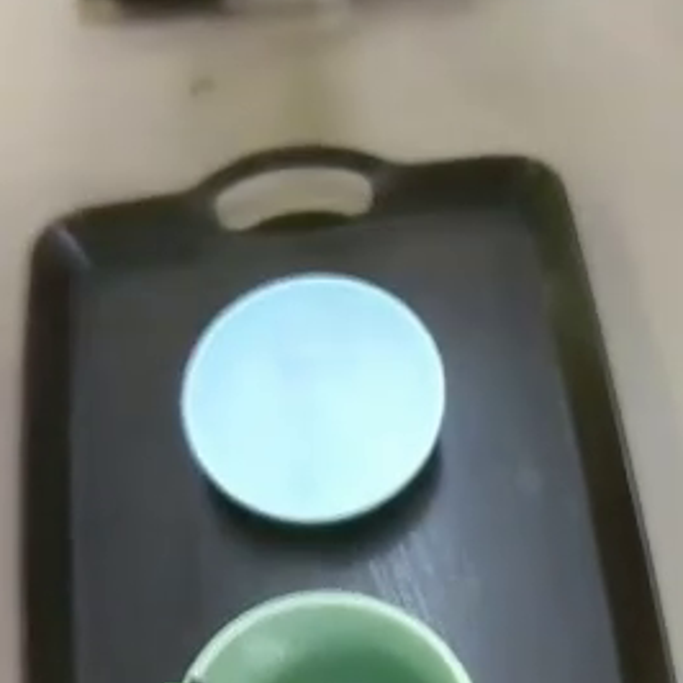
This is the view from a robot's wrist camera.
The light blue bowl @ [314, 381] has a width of 11.3 centimeters.
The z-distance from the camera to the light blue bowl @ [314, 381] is 40.4 centimeters.
